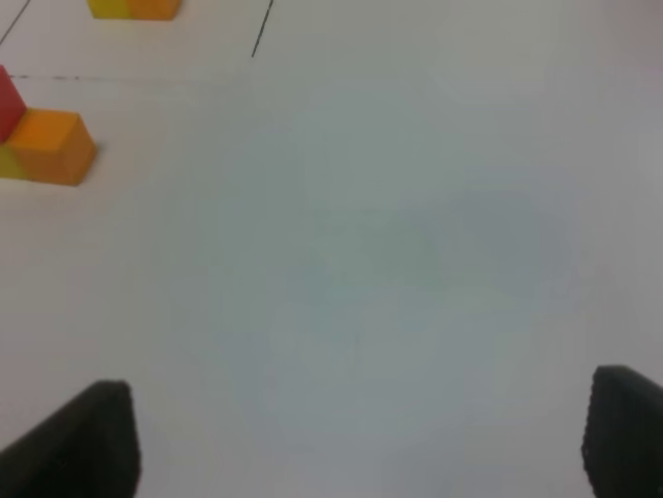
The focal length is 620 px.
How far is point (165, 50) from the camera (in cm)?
59.8
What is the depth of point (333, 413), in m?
0.375
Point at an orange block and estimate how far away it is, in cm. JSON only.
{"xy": [52, 144], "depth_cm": 46.4}
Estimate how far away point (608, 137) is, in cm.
50.3
